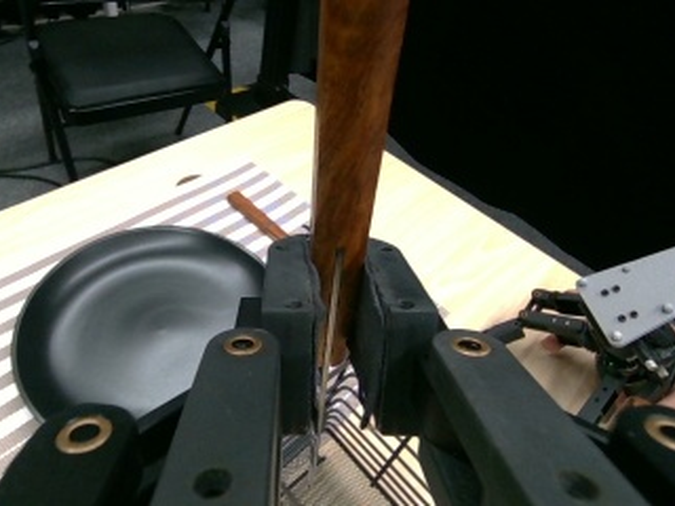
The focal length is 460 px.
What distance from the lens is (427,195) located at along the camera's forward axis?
0.576m

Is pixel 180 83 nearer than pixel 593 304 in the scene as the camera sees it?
No

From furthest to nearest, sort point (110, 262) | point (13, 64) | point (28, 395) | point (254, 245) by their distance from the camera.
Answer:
point (13, 64)
point (254, 245)
point (110, 262)
point (28, 395)

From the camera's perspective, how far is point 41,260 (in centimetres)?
39.0

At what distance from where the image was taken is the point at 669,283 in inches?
12.57

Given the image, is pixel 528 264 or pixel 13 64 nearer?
pixel 528 264

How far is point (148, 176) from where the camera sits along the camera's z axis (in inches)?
19.51

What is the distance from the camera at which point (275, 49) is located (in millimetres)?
1608

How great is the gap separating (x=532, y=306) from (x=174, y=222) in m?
0.348

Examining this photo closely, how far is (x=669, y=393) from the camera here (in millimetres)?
338

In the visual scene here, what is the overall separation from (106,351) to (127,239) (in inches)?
4.15

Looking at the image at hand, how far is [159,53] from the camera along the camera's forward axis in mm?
1094

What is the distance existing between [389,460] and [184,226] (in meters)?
0.263

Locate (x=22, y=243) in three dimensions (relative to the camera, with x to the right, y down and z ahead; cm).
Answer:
(-29.6, -0.9, 39.9)

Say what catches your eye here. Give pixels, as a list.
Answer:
- brown handle [359, 117]

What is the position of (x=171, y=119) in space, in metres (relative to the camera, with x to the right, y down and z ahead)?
(-0.596, -0.482, 1.585)

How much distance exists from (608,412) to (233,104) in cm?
153.1

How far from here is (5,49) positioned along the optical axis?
1.762m
